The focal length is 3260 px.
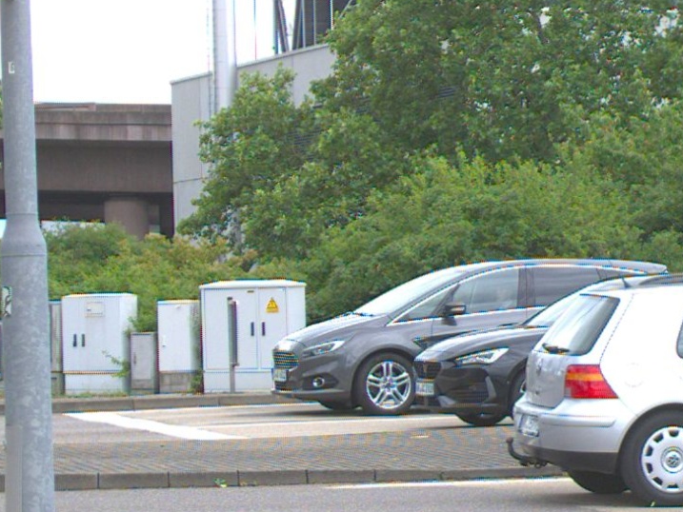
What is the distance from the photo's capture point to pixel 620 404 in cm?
2062

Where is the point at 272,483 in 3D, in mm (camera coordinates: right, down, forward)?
(-490, 1628, 23465)

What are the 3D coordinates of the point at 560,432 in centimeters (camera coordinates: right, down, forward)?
(139, 111, 2060)

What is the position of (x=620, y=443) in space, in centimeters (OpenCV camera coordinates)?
(177, 118, 2062)

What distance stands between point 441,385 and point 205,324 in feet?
66.8

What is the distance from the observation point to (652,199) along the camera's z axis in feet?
179

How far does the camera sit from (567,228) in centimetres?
5171

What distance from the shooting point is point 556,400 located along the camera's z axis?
20.6 metres

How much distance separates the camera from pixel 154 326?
52.0 metres

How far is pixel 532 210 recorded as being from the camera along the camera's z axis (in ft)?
169

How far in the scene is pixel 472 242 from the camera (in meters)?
50.7

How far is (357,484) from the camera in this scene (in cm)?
2359

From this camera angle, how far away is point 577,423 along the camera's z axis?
20.6 metres
